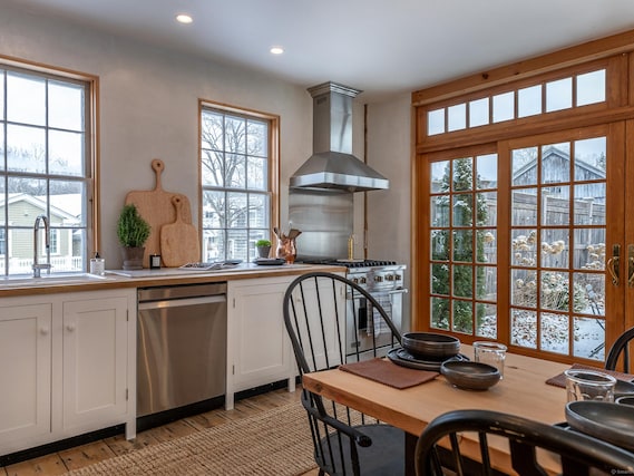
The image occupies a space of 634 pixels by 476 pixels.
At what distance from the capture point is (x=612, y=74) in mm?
3303

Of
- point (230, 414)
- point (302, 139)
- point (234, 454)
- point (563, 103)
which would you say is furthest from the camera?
point (302, 139)

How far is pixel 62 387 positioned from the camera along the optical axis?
90.8 inches

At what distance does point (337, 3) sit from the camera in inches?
108

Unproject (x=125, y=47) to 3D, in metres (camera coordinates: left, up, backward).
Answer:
(1.41, 1.41, -3.22)

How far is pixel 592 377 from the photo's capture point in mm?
1121

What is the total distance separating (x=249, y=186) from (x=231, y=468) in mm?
2470

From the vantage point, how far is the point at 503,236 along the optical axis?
390 centimetres

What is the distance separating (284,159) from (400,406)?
135 inches

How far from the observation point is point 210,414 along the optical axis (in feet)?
9.58

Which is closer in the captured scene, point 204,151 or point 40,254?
point 40,254

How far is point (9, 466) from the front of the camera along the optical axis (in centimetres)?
219

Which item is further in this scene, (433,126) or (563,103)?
(433,126)

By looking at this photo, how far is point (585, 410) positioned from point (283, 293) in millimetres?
2503

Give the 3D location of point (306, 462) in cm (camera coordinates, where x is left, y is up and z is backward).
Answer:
(5, -118, -231)

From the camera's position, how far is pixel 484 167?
4.08 meters

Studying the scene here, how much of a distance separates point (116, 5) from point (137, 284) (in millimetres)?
1754

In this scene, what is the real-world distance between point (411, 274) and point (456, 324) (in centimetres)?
65

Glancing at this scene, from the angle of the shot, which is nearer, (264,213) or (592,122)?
(592,122)

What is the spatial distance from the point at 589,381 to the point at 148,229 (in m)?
2.88

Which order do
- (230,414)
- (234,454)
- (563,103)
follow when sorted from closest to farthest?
(234,454) < (230,414) < (563,103)

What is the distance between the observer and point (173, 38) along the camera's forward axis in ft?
10.6

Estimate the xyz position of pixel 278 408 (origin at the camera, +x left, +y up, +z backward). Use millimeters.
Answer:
(268, -1170, -3011)
